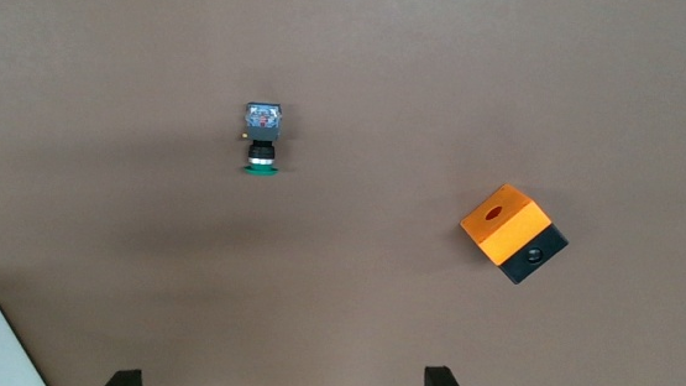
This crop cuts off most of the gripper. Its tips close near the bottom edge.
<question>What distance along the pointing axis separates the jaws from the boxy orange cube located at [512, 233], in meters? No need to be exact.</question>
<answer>approximately 0.33 meters</answer>
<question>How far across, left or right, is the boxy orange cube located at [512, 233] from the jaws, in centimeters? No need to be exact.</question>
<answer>right 22 centimeters</answer>
